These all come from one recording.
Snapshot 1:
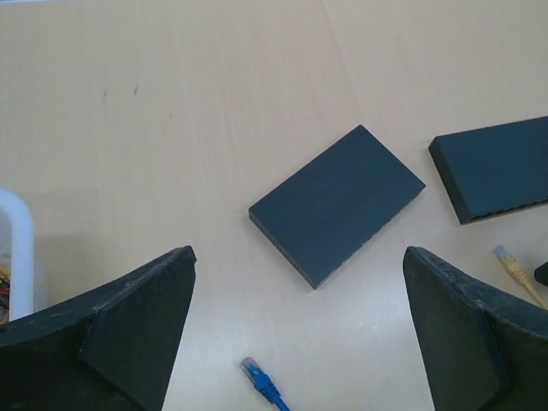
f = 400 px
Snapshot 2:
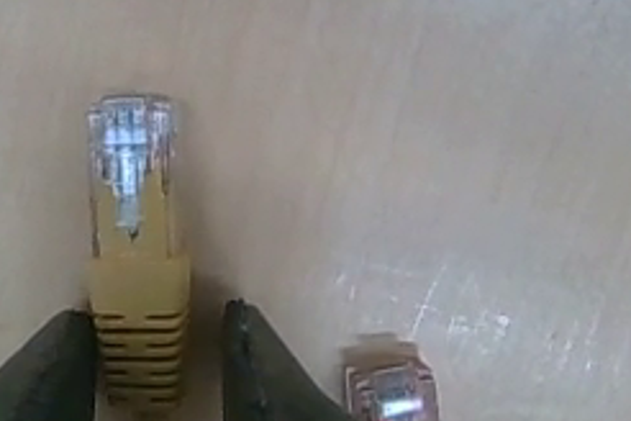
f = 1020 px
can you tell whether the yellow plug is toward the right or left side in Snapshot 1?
right
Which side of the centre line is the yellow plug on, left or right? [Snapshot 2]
left
